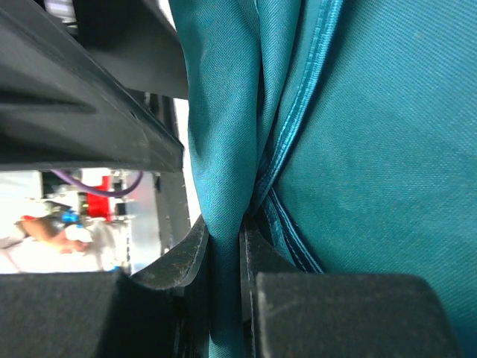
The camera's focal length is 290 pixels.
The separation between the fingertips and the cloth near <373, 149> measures 8.5 cm.
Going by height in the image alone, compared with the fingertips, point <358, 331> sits lower.
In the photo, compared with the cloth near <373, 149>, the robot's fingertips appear lower.
